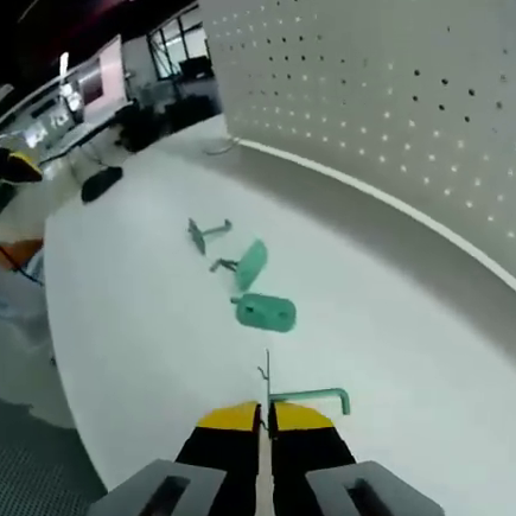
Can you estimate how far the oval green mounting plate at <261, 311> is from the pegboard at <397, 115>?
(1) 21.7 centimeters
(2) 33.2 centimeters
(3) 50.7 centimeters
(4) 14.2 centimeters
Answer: 1
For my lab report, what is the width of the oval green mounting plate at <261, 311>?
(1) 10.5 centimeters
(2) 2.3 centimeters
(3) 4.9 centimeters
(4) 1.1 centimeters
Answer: 2
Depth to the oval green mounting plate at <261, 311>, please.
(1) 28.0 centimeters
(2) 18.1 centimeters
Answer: 2
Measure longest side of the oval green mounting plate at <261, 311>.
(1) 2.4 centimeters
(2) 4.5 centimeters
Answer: 2
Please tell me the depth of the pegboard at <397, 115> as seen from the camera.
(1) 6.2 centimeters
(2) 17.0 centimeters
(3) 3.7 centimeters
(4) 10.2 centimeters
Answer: 2
